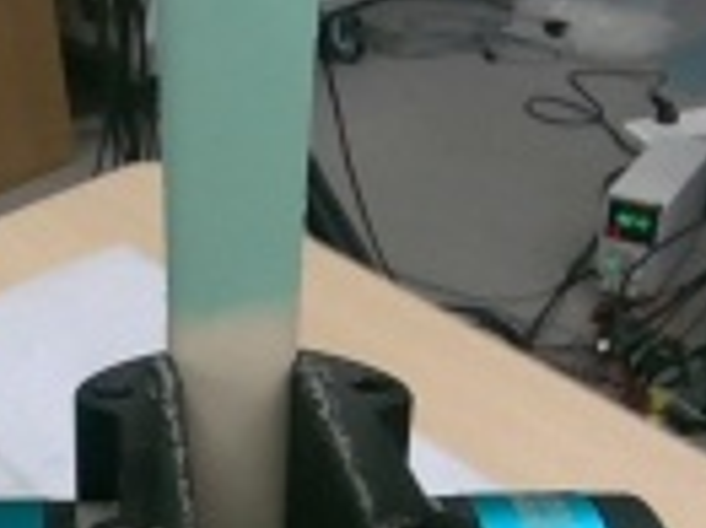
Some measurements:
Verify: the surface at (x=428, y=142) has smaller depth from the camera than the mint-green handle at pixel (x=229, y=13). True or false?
False
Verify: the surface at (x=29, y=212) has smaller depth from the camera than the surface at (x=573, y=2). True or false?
True
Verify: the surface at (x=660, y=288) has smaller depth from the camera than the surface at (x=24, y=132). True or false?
True
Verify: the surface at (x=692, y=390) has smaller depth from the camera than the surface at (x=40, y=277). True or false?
False
